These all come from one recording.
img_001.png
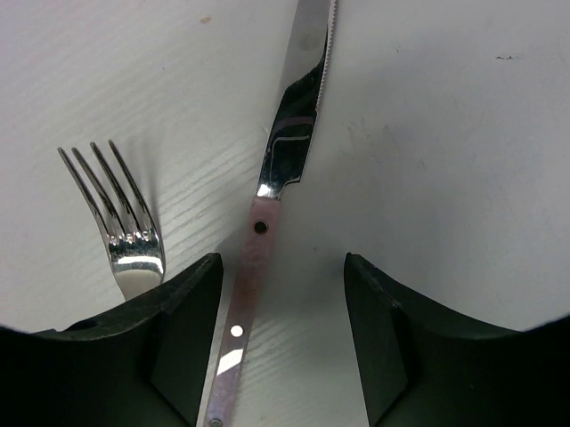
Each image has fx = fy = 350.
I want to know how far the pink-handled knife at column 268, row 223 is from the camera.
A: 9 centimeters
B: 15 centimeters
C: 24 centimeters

B

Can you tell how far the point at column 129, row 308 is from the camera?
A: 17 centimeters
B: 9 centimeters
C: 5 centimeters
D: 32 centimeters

B

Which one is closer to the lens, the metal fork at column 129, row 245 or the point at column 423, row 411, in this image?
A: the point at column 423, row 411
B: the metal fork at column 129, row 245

A

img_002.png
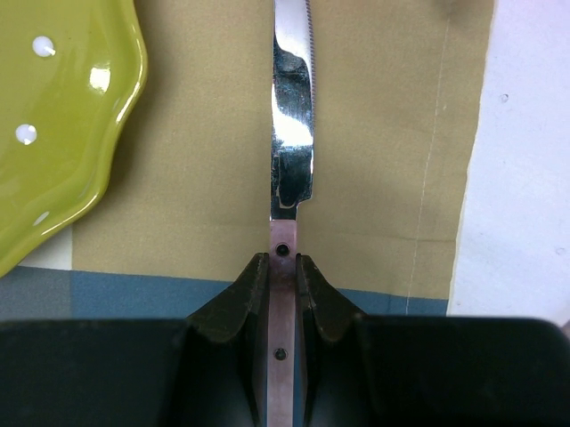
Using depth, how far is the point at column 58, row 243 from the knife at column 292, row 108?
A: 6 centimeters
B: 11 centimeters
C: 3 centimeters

B

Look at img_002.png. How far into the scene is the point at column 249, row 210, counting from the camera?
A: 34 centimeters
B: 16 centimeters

B

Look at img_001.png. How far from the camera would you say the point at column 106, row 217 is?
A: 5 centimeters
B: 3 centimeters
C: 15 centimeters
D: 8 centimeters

C

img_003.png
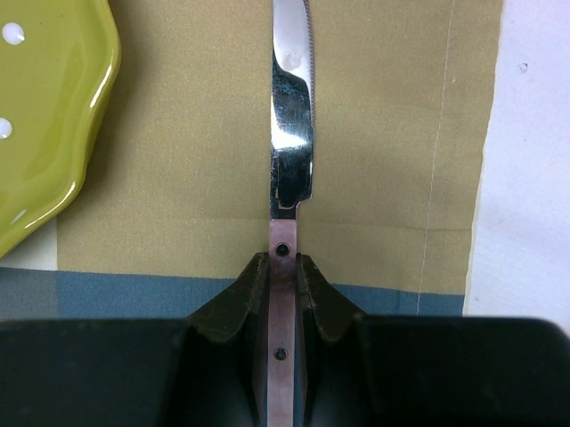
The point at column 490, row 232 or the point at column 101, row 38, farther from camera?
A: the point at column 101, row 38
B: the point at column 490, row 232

B

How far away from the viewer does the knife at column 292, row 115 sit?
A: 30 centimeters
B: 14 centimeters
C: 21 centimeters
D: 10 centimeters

B

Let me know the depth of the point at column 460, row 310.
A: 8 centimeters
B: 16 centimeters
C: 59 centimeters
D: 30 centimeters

B

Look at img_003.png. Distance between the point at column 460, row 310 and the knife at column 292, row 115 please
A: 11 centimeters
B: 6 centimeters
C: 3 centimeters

A

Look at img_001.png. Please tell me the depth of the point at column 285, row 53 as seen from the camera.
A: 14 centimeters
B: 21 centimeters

A

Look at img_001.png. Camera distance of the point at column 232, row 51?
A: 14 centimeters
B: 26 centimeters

A

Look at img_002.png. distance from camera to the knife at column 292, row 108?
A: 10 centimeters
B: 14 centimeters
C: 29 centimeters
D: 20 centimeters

B

